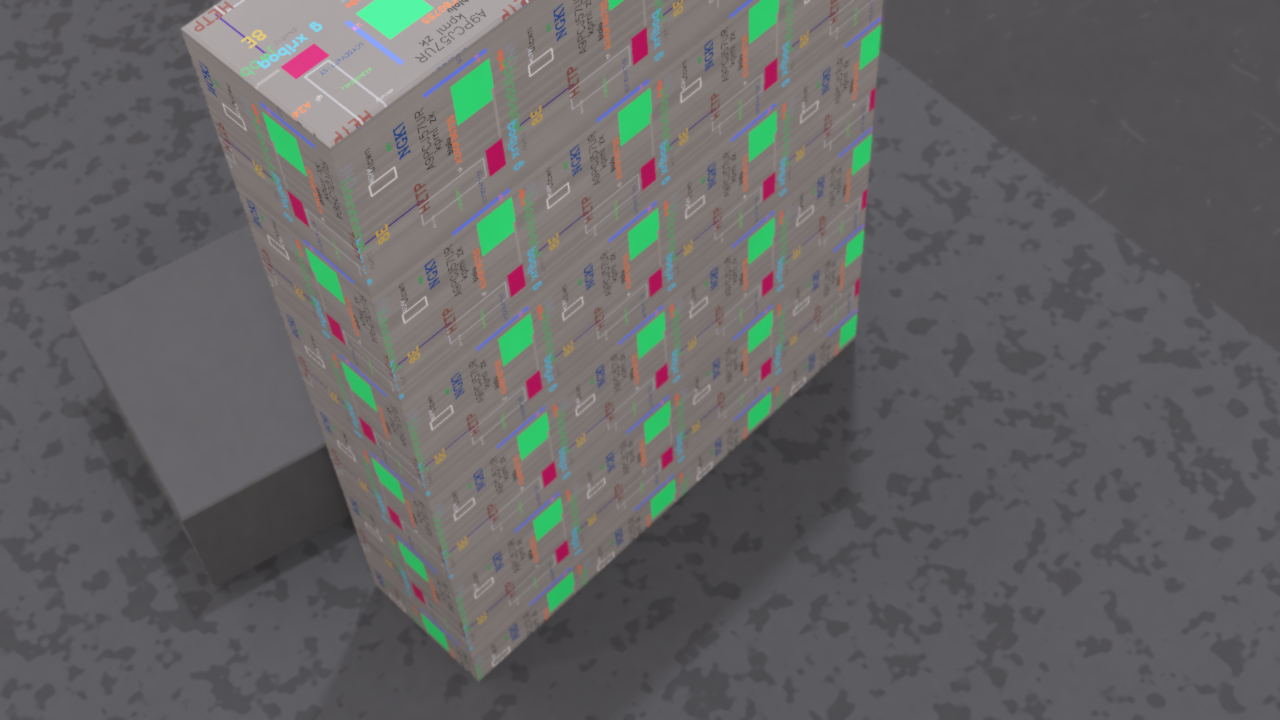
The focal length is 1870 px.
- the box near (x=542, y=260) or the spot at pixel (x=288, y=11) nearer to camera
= spot at pixel (x=288, y=11)
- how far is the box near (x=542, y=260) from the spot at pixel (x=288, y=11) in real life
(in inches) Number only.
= 4.3
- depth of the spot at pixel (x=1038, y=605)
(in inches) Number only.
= 26.3
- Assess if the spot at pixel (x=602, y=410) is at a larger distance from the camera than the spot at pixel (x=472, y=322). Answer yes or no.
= yes
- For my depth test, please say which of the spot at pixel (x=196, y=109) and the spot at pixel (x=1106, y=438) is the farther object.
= spot at pixel (x=196, y=109)
